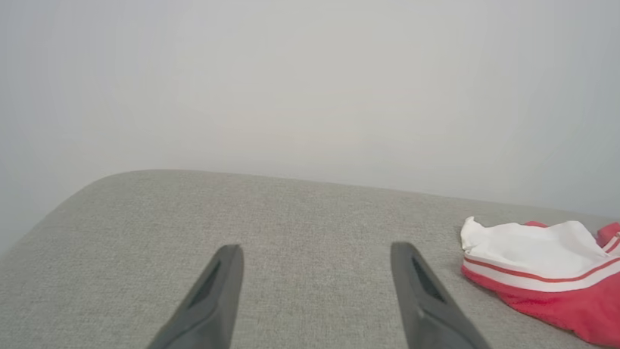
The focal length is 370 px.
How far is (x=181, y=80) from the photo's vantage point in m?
0.612

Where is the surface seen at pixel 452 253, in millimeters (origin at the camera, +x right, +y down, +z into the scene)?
(141, 78, 356)

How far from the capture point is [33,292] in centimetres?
29.1

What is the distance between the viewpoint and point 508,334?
0.266 m

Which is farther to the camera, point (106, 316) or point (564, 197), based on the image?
point (564, 197)

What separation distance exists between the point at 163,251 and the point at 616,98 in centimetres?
72.2

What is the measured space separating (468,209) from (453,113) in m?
0.215

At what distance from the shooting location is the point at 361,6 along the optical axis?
0.554 meters

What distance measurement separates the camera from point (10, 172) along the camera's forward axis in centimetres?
68.5

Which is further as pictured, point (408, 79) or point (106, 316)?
point (408, 79)

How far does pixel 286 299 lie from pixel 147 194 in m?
0.239

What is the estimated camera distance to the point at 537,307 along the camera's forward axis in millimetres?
283

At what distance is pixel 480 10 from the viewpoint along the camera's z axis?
21.72 inches

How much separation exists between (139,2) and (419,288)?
2.032ft

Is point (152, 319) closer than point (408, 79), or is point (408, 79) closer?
point (152, 319)

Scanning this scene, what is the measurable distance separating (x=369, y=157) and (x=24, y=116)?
58.7 centimetres

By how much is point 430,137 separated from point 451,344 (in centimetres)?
60.0

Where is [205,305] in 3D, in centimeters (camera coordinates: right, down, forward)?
(-2.3, 2.9, 8.1)

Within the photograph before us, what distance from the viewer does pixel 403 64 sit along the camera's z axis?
1.927ft

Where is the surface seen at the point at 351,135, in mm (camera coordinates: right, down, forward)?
(71, -64, 637)

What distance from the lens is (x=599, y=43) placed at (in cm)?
56.6
